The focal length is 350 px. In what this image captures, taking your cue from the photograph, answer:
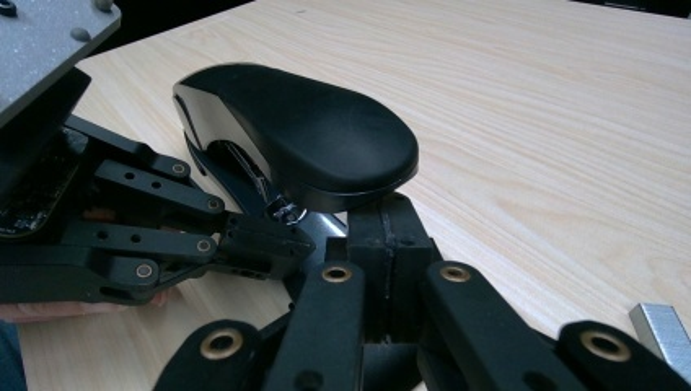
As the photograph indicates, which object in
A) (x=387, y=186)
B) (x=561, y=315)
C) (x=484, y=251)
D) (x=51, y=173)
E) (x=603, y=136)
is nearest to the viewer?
(x=387, y=186)

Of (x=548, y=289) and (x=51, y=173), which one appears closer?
(x=51, y=173)

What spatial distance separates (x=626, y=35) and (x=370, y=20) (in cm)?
27.0

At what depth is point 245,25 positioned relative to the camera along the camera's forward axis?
471mm

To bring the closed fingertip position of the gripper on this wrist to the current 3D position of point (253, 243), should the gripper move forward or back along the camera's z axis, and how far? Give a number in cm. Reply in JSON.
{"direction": "forward", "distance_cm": 3.6}

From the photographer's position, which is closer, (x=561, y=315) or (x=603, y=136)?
(x=561, y=315)

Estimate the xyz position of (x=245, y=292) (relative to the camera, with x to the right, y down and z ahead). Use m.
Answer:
(-0.051, 0.050, 0.183)

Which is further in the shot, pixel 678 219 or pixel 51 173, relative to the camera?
pixel 678 219

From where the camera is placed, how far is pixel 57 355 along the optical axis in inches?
6.63

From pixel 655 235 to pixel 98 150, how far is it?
0.27 m

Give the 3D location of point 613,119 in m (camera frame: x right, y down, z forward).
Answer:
(0.196, -0.056, 0.255)

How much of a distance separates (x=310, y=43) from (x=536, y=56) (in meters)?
0.24

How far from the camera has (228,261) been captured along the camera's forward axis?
0.15 metres

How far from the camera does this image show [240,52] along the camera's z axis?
0.41m

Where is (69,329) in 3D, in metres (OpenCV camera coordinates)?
(-0.139, 0.068, 0.178)

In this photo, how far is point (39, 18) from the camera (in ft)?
0.30

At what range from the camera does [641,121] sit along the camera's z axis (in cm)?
25.0

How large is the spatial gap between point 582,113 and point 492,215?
0.13 metres

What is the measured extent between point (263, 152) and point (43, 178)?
3.17 inches

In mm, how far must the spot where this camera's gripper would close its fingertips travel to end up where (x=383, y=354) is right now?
60

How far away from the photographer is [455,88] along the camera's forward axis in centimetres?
30.6

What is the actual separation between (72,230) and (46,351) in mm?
99

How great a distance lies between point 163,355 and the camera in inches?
6.43

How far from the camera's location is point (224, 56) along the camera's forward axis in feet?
1.33

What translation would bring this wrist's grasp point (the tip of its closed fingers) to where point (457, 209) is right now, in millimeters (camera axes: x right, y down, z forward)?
(58, -1, 97)

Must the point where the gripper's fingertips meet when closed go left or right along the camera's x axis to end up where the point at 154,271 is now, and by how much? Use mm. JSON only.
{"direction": "left", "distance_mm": 74}

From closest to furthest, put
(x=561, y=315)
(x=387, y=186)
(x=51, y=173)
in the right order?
(x=387, y=186) < (x=51, y=173) < (x=561, y=315)
